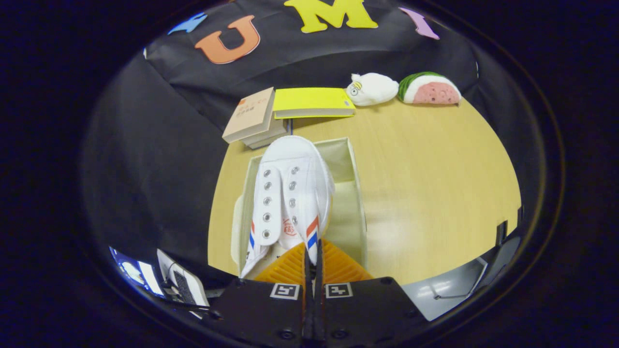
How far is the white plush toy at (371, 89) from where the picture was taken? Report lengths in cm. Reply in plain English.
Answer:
Seen from the camera, the white plush toy at (371, 89) lies at a depth of 40.1 cm.
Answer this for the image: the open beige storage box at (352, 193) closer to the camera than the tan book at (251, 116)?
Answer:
yes
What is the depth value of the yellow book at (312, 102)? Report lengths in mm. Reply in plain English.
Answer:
The distance between the lens and the yellow book at (312, 102) is 434 mm.
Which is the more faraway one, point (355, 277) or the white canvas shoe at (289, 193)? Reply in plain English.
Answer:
Of point (355, 277) and the white canvas shoe at (289, 193), the camera is farther from the white canvas shoe at (289, 193).
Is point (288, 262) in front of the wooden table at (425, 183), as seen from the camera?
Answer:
yes
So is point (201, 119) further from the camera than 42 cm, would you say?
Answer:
yes
